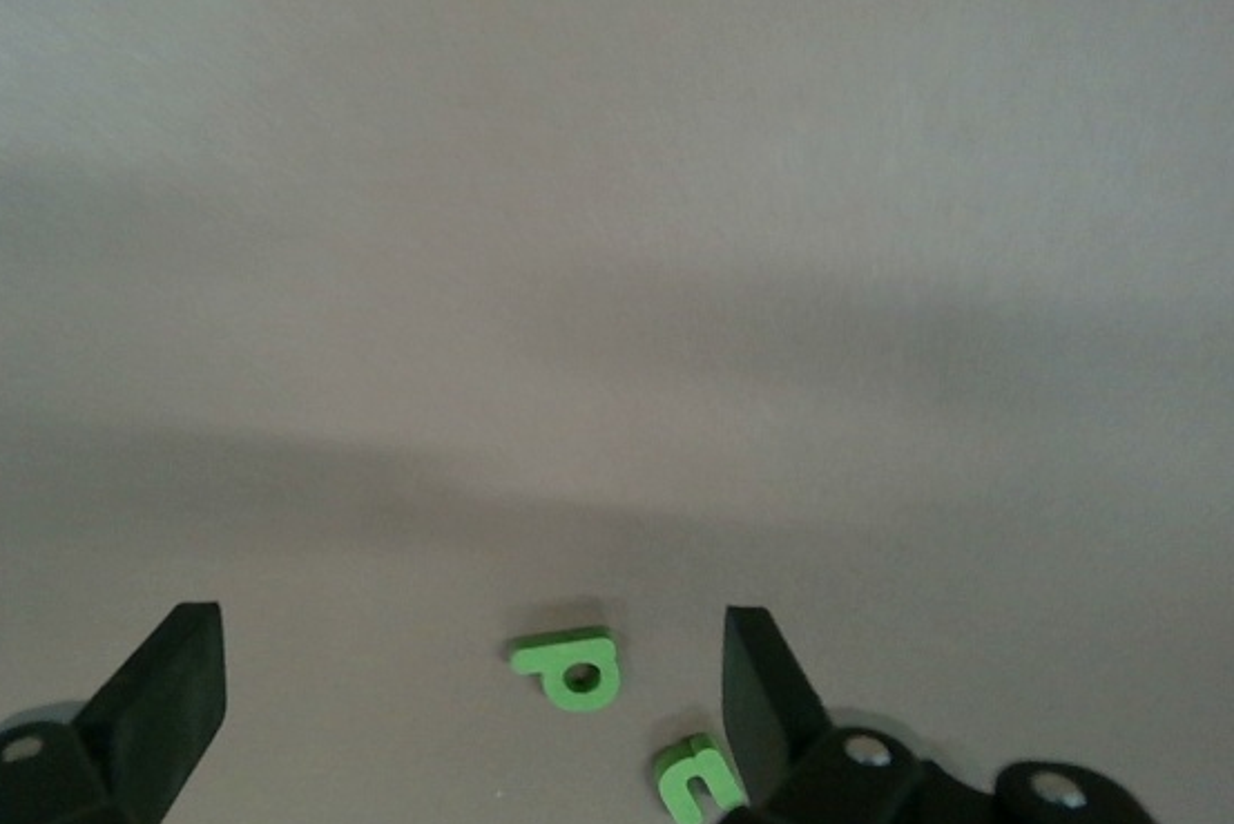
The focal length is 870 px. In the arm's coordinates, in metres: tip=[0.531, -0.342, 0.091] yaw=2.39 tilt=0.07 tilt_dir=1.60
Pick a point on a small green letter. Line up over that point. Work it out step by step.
Small green letter: at (576, 664)
Going straight down, the gripper lands at: (478, 491)
Offset right in the picture ≈ 0.029 m
Offset up in the picture ≈ -0.059 m
Picture right, in the arm's axes = (cos(yaw), sin(yaw)) = (cos(2.39), sin(2.39)) = (-0.731, 0.683)
Picture up, in the arm's axes = (-sin(yaw), cos(yaw)) = (-0.683, -0.731)
Move = offset right × picture right + offset up × picture up = 0.029 × (-0.731, 0.683) + (-0.059) × (-0.683, -0.731) = (0.019, 0.063) m
New position = tip + move = (0.531, -0.342) + (0.019, 0.063) = (0.550, -0.279) m
Distance to move = √(0.019² + 0.063²) = 0.066 m
Lined up already (within 0.02 m)? 0.066 ≥ 0.02, so no
